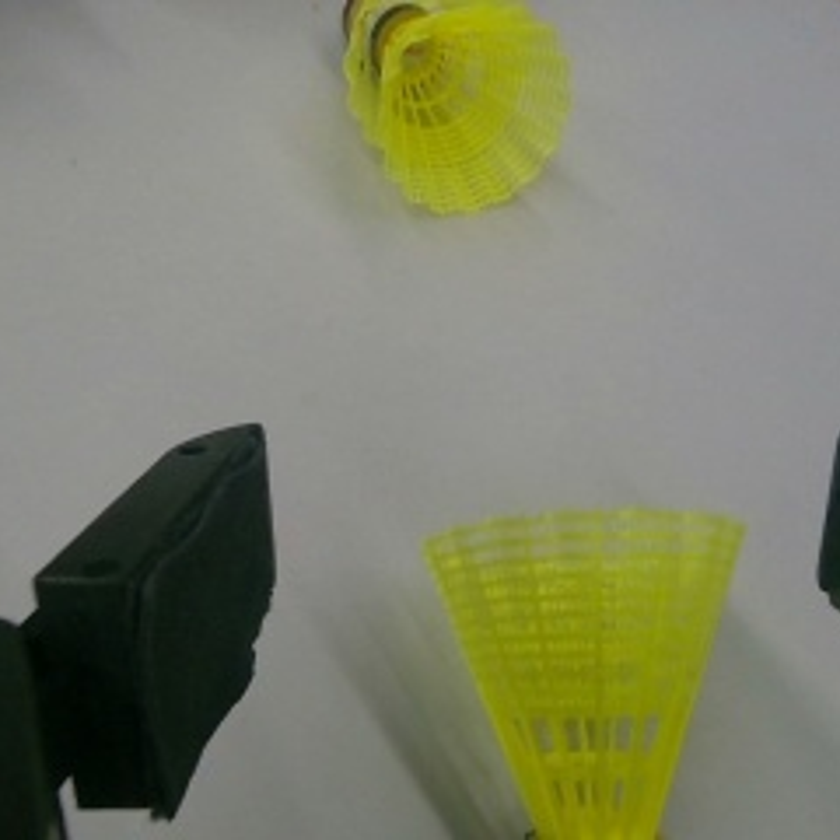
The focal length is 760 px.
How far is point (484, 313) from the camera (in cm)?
23.3
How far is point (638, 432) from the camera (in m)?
0.217
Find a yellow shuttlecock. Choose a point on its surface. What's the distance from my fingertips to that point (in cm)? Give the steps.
Where the fingertips would meet: pixel (541, 464), depth ≈ 11.2 cm
Yellow shuttlecock: pixel (453, 61), depth ≈ 26.5 cm
Forward = object depth − fingertip depth = 26.5 − 11.2 = 15.3 cm
Right of the fingertips ≈ -1.9 cm
Down from the fingertips ≈ -13.2 cm
Straight-line distance = √(forward² + right² + down²) = √(15.3² + (-1.9)² + (-13.2)²) = 20.3 cm
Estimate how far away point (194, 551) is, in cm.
7.3
